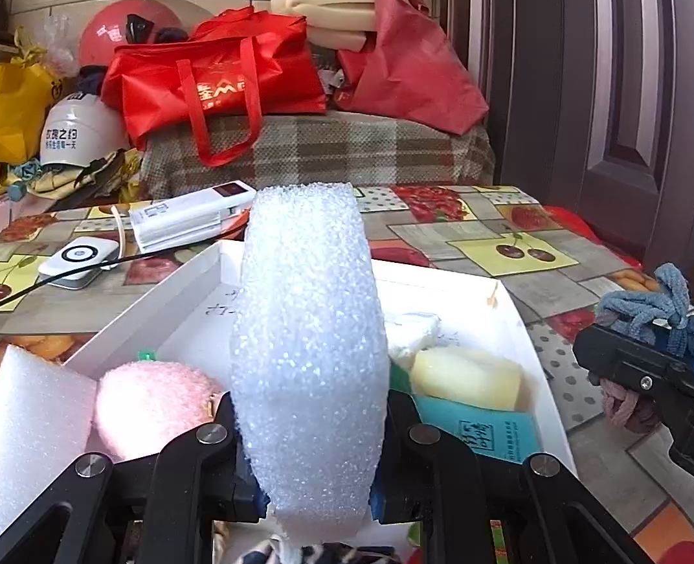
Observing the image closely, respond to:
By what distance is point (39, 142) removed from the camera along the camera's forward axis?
2.013 ft

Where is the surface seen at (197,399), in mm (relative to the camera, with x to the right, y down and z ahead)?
(-65, 52, 162)

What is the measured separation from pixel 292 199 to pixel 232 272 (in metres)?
0.277

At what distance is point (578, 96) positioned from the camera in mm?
773

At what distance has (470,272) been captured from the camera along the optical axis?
417 mm

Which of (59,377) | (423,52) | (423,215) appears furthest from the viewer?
(423,52)

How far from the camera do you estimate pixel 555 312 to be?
1.155 feet

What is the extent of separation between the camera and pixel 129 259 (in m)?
0.369

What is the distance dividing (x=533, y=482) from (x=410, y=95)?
0.769 meters

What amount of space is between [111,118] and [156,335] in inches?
25.27

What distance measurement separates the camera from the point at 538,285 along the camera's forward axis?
1.308 feet

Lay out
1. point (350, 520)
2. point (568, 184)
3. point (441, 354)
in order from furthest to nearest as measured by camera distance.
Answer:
point (568, 184) > point (441, 354) > point (350, 520)

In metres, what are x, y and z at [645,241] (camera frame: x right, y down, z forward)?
(0.637, -0.077, 0.672)

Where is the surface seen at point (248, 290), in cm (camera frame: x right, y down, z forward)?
(-1.5, 0.1, 6.1)

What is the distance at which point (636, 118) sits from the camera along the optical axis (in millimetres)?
635

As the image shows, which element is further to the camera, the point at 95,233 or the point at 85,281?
the point at 95,233

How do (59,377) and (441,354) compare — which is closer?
(59,377)

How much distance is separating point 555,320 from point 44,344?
0.434 m

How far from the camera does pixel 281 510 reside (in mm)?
74

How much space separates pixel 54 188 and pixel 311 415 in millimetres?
802

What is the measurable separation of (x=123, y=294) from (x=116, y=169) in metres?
0.482

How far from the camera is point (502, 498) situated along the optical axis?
67 mm
